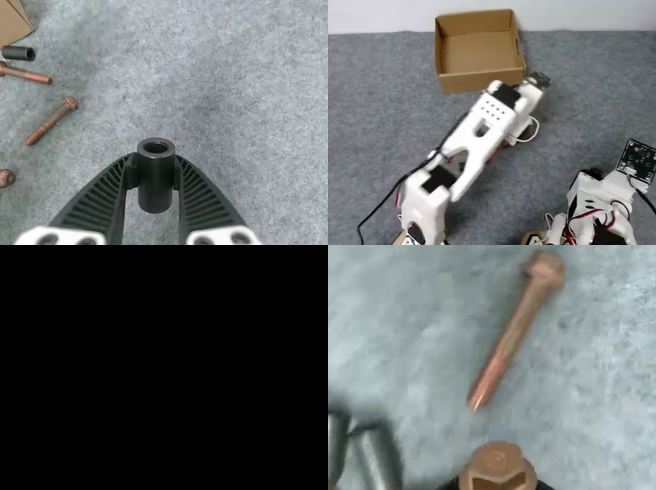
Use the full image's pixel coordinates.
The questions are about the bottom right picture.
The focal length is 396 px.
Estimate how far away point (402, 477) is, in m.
0.205
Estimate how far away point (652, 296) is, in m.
0.177
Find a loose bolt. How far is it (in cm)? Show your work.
Location: (514, 326)
Edge pixels: (491, 396), (553, 252)
Size in the image = √((553 - 491)² + (396 - 252)²) = 157 px
Physical size ≈ 6.8 cm
Depth = focal length · physical size / size in the image = 396 · 6.8 / 157 = 17.2 cm
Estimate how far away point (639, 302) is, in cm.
17.8
